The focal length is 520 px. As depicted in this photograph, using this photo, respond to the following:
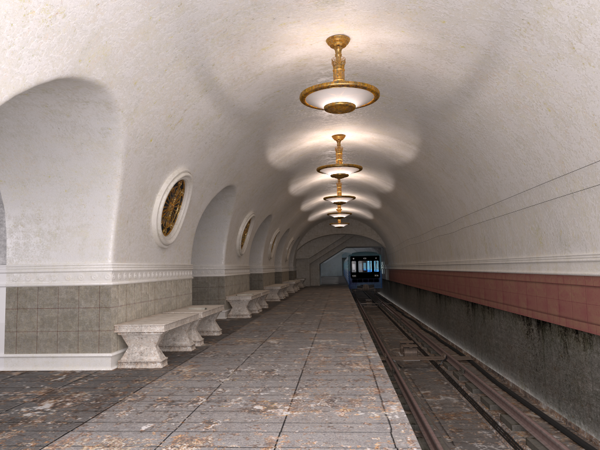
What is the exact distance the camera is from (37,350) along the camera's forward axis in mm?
6065

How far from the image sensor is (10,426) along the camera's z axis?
384cm

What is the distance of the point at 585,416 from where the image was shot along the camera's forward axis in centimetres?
653

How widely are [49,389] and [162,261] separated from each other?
3.03 meters

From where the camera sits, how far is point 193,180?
330 inches

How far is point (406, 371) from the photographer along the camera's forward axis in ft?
36.9

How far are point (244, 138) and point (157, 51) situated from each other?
4007mm

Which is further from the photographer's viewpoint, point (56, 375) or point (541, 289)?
point (541, 289)

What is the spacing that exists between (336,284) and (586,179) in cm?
2882

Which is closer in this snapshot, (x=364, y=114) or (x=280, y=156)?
(x=364, y=114)

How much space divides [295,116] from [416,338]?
840cm

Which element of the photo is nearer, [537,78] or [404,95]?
[537,78]

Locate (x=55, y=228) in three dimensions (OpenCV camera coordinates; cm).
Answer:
(-290, 4, 615)

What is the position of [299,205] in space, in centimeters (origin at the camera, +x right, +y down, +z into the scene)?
(-1, -75, 1986)

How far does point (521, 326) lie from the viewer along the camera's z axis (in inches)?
344

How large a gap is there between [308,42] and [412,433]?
4.87 meters

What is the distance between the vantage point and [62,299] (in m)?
6.09

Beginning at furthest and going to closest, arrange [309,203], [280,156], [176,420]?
[309,203], [280,156], [176,420]

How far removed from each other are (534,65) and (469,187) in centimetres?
471

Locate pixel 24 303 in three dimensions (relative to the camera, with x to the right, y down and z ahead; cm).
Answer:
(-325, 92, 612)

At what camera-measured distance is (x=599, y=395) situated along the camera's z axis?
6.14m

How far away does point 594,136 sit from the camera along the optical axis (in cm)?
534

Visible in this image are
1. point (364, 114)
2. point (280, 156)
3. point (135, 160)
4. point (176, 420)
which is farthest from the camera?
point (280, 156)
